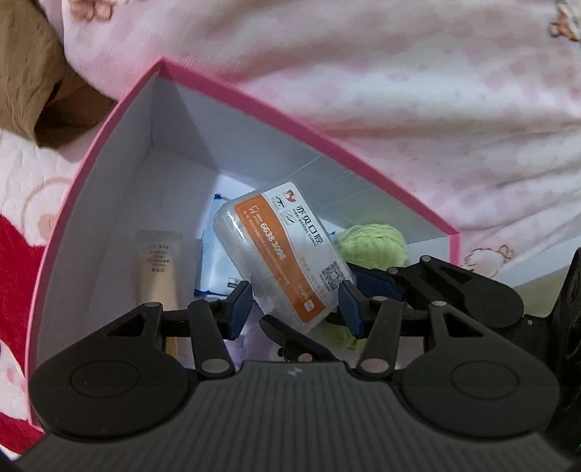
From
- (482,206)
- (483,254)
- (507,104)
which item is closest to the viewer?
(507,104)

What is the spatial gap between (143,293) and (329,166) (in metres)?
0.152

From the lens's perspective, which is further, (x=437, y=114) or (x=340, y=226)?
(x=340, y=226)

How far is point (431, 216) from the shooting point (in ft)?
0.653

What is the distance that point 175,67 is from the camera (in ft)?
0.382

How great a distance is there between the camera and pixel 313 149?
164mm

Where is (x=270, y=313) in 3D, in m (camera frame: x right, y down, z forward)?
(-0.013, 0.050, 0.150)

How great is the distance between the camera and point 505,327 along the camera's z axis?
0.112 meters

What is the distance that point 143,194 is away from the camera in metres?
0.192

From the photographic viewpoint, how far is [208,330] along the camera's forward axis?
0.259ft

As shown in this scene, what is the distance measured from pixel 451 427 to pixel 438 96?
0.586ft

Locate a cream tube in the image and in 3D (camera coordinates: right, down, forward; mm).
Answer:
(158, 269), at (-90, 29, 165)

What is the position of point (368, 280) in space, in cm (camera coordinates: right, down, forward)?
(5.2, 3.8, 18.2)

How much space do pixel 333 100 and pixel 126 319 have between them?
0.161 m

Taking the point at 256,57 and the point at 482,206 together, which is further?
the point at 482,206

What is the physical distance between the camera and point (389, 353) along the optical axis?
6.4 cm

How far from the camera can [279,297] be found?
144 millimetres

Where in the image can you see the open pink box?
(254, 109)
